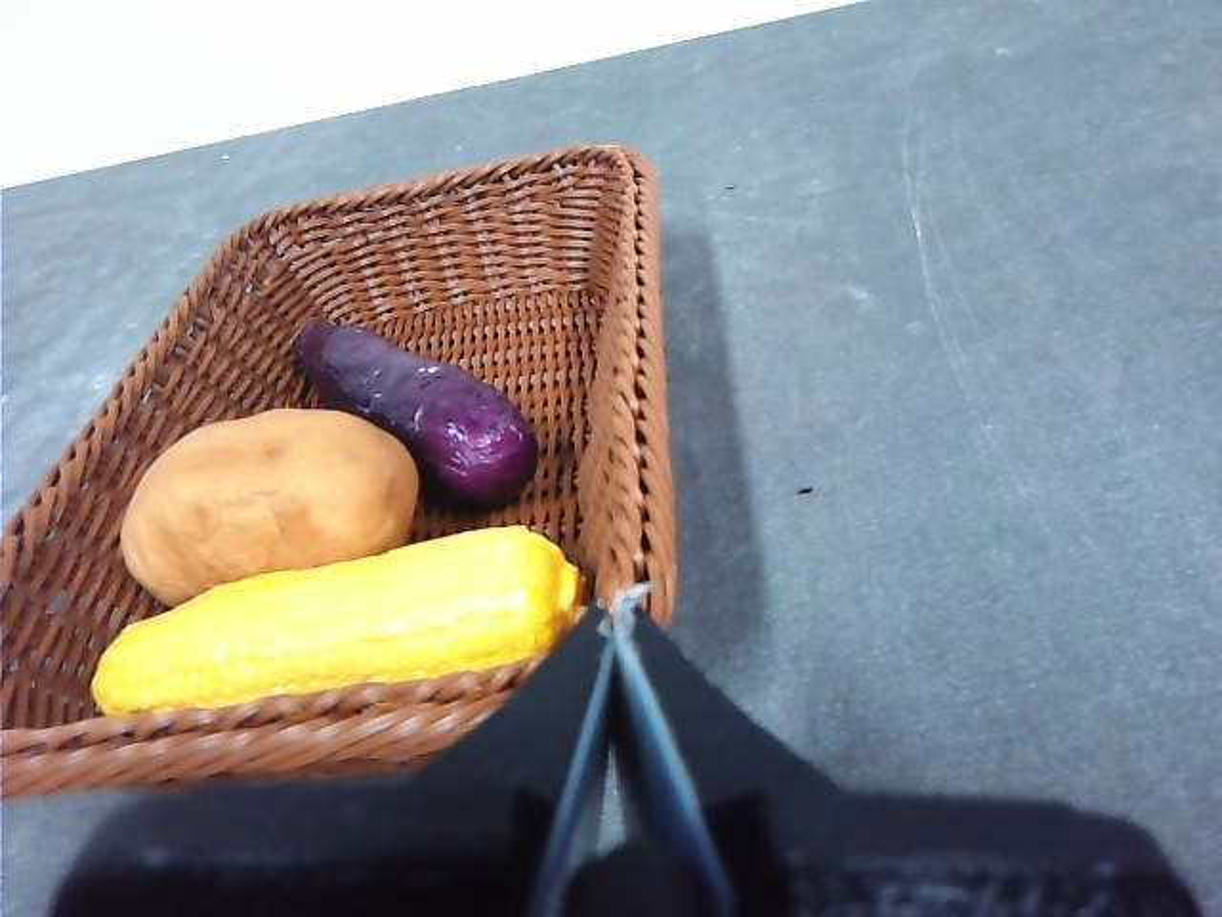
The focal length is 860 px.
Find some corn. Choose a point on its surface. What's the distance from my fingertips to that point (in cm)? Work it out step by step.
Where the fingertips would meet: at (625, 621), depth ~ 13.4 cm
Corn: at (485, 597), depth ~ 21.3 cm
Forward = object depth - fingertip depth = 21.3 - 13.4 = 7.9 cm
Right of the fingertips ~ -3.5 cm
Down from the fingertips ~ 0.9 cm
Total distance = sqrt(forward**2 + right**2 + down**2) = sqrt(7.9**2 + (-3.5)**2 + 0.9**2) = 8.7 cm
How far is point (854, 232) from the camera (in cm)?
41.0
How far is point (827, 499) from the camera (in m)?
0.286
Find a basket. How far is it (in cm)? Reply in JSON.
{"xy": [510, 268], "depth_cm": 39.9}
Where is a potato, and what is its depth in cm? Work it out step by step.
Location: (287, 488)
Edge pixels: (121, 532), (411, 458)
Size in pixels = sqrt((411 - 121)**2 + (532 - 458)**2) = 299 px
Real size ~ 8.4 cm
Distance = focal length * real size / size in pixels = 860 * 8.4 / 299 = 24.2 cm
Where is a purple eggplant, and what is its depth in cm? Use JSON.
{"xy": [468, 438], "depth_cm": 26.9}
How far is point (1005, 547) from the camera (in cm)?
25.8
